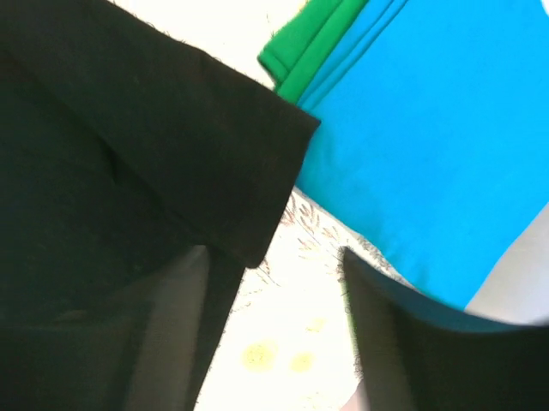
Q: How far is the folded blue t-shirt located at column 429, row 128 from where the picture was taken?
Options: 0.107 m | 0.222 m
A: 0.222 m
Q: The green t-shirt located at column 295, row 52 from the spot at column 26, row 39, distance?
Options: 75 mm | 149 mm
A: 149 mm
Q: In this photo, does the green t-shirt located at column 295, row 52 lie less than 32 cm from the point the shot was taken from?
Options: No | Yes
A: Yes
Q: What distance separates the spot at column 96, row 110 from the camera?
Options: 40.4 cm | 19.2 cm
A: 19.2 cm
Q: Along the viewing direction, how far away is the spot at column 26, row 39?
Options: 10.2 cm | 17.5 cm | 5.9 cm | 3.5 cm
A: 17.5 cm
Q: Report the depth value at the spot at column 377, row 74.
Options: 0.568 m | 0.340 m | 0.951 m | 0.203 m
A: 0.203 m
